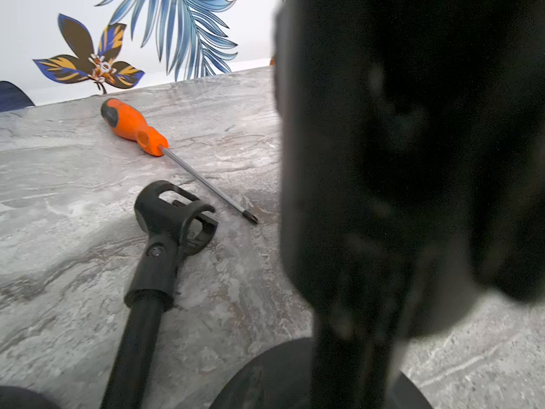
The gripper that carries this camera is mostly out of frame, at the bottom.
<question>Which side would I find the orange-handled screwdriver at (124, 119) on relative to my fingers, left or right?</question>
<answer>left</answer>
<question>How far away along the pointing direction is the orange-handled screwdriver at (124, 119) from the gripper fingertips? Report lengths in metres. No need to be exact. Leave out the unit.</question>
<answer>0.25</answer>
